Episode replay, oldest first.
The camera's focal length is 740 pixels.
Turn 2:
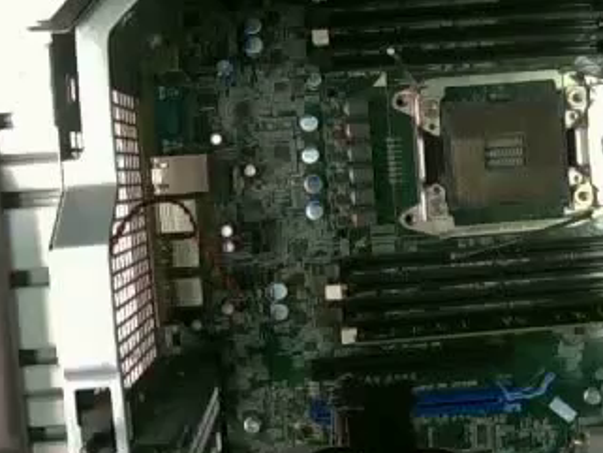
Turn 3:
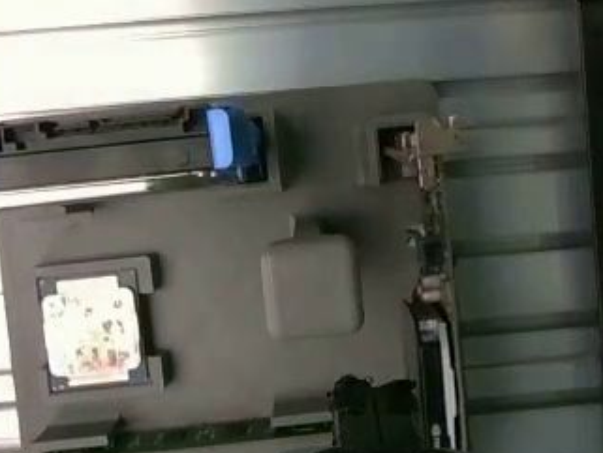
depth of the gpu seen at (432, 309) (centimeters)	30
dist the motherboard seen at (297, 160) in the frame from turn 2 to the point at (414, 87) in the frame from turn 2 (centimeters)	7
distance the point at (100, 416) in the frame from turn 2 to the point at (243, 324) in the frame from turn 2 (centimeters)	15
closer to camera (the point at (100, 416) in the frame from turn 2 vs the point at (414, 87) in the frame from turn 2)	point at (100, 416) in the frame from turn 2
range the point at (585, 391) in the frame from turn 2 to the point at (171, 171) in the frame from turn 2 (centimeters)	22
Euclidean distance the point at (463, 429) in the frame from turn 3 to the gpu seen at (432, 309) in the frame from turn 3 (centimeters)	5
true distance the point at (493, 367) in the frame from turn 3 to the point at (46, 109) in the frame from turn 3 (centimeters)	26
